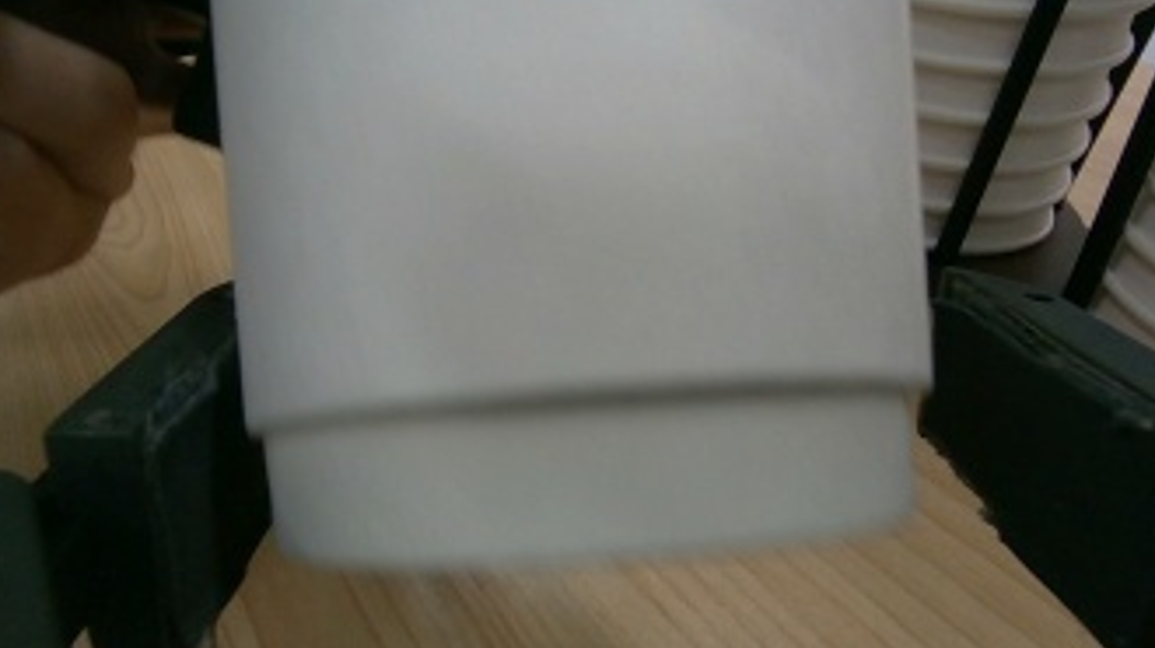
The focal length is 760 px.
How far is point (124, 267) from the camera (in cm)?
24.9
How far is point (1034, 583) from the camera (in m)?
0.158
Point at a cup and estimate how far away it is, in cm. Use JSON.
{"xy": [561, 194], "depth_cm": 5.6}
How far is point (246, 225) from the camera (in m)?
0.066
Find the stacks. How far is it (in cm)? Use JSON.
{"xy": [995, 54], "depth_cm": 20.0}
